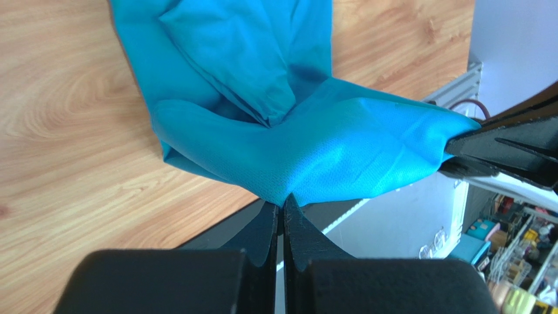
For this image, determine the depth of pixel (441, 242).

About 80.8 cm.

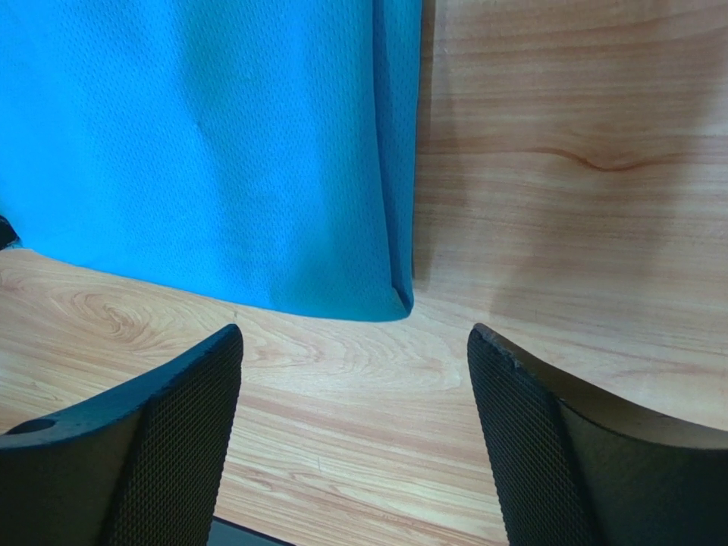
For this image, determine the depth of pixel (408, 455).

About 21.2 cm.

